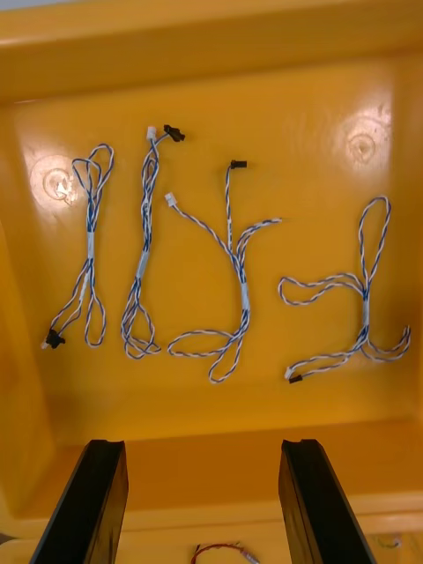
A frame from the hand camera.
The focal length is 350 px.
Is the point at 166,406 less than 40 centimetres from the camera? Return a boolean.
true
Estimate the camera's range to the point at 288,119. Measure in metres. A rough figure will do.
0.23 metres
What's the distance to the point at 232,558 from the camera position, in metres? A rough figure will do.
0.32 metres
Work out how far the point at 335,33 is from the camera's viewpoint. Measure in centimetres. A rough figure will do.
18 centimetres
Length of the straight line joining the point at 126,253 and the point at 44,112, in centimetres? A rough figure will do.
11 centimetres
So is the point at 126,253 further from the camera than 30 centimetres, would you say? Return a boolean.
false
